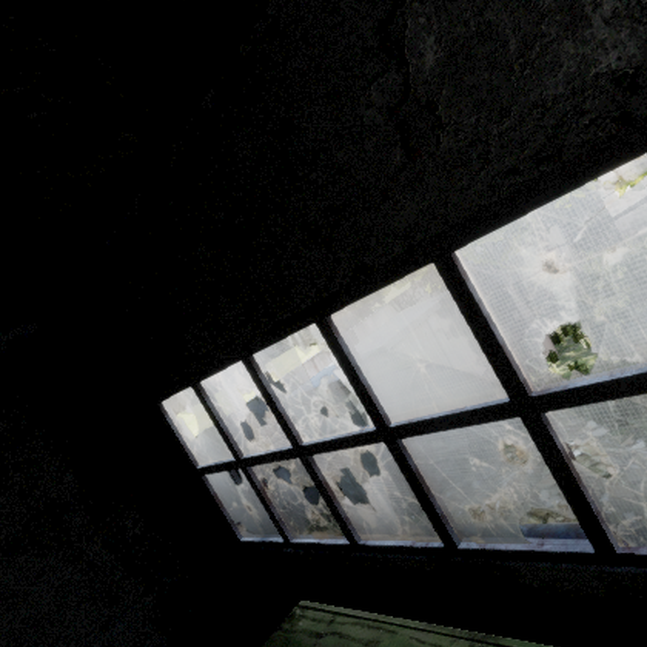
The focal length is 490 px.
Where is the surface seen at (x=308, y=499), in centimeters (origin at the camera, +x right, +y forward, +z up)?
(-36, 1353, -479)

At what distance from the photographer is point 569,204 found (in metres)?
7.59

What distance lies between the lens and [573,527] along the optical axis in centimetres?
587

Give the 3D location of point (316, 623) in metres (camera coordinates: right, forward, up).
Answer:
(-0.04, 3.79, -2.27)

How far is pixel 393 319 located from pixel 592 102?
12630 millimetres

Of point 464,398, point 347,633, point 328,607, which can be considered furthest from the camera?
point 464,398

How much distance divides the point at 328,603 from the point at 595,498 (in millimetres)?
3974

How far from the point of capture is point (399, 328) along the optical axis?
1239 cm

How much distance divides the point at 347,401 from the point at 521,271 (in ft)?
31.3

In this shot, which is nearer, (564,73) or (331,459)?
(564,73)

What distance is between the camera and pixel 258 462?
5.81 m

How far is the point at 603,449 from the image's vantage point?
307 inches

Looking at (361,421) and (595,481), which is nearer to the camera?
(595,481)

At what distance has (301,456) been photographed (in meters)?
5.15

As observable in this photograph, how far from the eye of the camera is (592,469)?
24.4ft

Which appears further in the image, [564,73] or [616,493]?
[616,493]

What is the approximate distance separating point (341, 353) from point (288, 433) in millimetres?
1441

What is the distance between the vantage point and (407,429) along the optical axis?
3.96 meters

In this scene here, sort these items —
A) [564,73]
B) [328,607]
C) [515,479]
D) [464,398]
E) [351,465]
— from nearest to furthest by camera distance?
1. [564,73]
2. [328,607]
3. [515,479]
4. [351,465]
5. [464,398]

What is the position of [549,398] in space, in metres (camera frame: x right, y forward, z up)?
(1.41, 3.02, -0.47)

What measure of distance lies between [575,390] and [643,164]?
5184mm

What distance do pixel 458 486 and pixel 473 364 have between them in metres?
3.78

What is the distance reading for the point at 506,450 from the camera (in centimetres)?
1122
